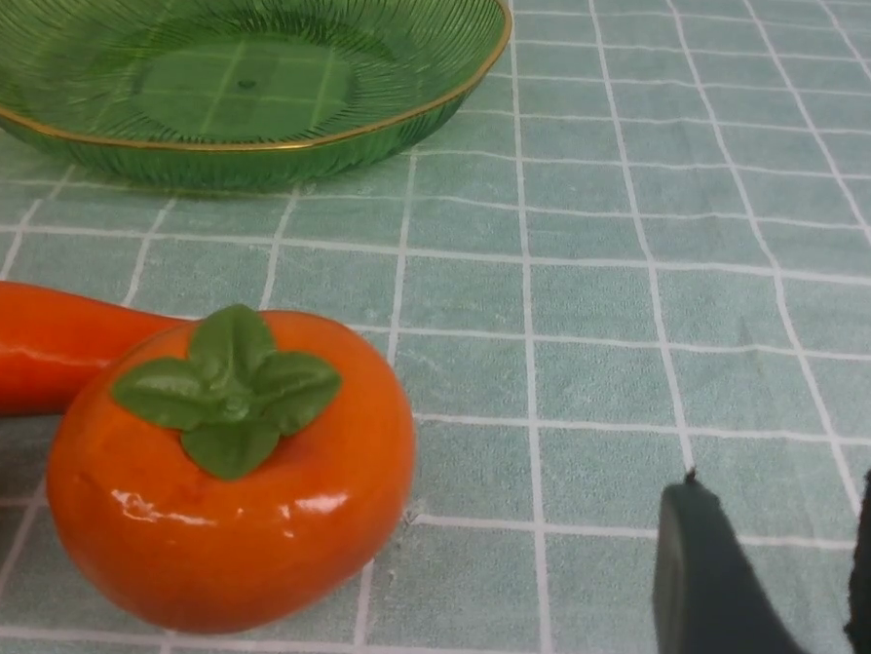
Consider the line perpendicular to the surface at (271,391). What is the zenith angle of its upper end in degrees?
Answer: 11 degrees
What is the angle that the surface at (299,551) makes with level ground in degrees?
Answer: 61 degrees
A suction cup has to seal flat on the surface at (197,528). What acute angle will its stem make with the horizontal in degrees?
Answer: 54 degrees
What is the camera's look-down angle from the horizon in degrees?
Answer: 43 degrees
